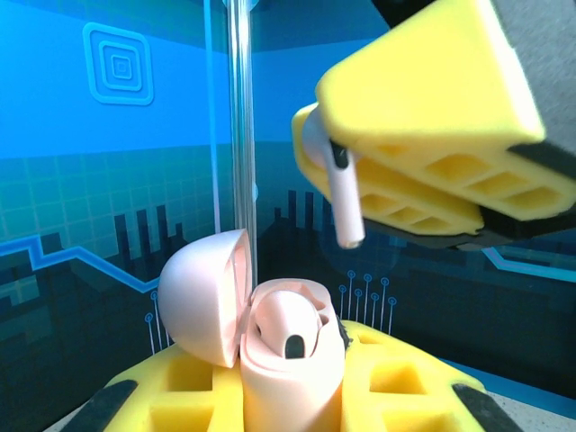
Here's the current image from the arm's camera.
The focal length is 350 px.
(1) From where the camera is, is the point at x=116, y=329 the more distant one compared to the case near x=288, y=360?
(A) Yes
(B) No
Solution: A
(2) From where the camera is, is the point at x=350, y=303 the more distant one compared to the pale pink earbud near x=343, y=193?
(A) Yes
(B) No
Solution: A
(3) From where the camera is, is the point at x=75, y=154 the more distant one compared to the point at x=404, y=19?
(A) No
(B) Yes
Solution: B
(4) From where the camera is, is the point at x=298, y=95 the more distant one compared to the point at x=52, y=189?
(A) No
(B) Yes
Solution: B
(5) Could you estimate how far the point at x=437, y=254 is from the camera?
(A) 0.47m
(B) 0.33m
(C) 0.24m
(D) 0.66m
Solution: D
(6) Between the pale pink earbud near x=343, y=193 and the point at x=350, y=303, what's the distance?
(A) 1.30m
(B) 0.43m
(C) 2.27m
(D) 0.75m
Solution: D
